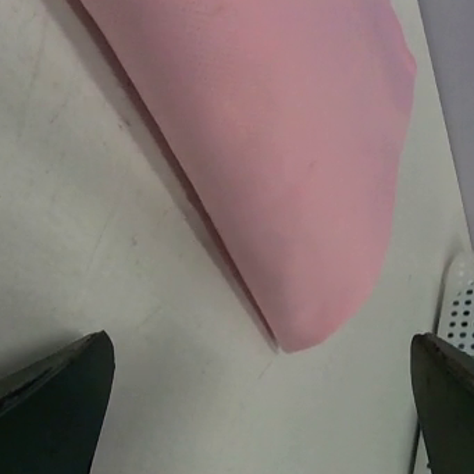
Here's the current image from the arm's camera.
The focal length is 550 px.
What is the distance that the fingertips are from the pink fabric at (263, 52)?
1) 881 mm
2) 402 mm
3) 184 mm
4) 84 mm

4

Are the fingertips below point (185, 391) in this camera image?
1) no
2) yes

1

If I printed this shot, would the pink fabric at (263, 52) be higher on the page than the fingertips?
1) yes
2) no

1

